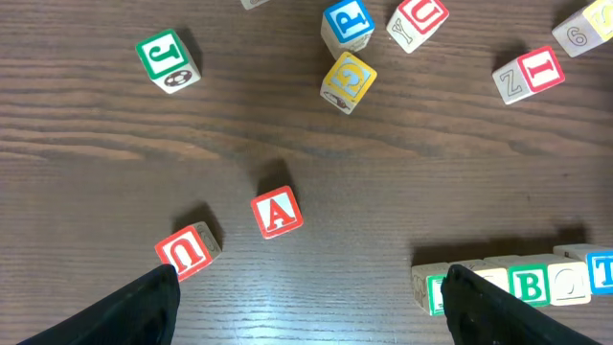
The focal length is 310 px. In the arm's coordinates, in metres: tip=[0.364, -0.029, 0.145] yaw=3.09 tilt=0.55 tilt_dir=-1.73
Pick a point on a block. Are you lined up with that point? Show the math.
Block: pixel (276, 211)
Spot straight below the gripper: (294, 233)
Gap right in the picture ≈ -0.013 m
Gap up in the picture ≈ 0.018 m
Picture right, in the arm's axes = (cos(yaw), sin(yaw)) = (cos(3.09), sin(3.09)) = (-0.999, 0.052)
Picture up, in the arm's axes = (-sin(yaw), cos(yaw)) = (-0.052, -0.999)
Move = gap right · picture right + gap up · picture up = -0.013 · (-0.999, 0.052) + 0.018 · (-0.052, -0.999) = (0.012, -0.019) m
Target = tip + move = (0.364, -0.029) + (0.012, -0.019) = (0.376, -0.048) m
Distance to move = √(0.012² + (-0.019)²) = 0.022 m
Lined up (within 0.02 m)? 0.022 ≥ 0.02, so no
